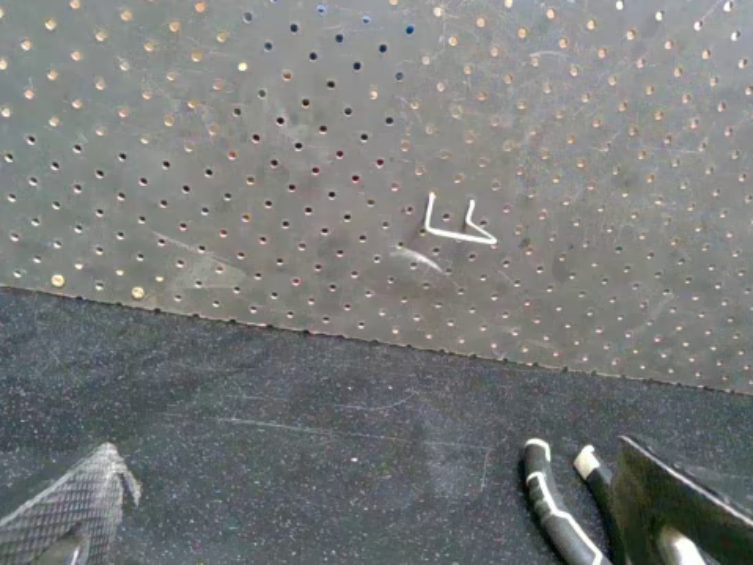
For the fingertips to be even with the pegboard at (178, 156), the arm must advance 23.6 cm.
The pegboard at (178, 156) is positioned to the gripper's left.
